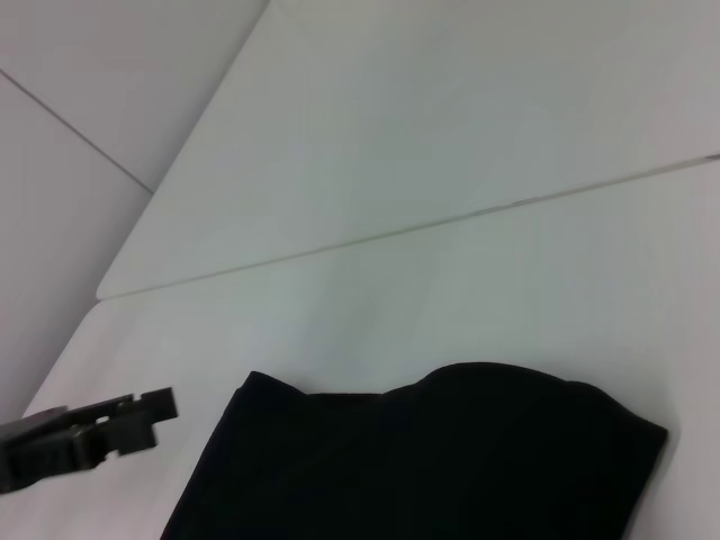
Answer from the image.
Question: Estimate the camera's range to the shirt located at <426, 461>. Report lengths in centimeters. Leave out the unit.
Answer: 33.0

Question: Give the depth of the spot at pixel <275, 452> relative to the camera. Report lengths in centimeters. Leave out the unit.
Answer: 41.4

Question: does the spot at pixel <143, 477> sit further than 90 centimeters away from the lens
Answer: Nope.

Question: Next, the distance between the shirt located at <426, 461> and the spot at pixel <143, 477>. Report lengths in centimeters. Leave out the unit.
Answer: 27.0

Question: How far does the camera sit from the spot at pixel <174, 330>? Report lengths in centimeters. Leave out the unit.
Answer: 62.3

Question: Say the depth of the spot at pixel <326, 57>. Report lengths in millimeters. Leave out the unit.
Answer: 781

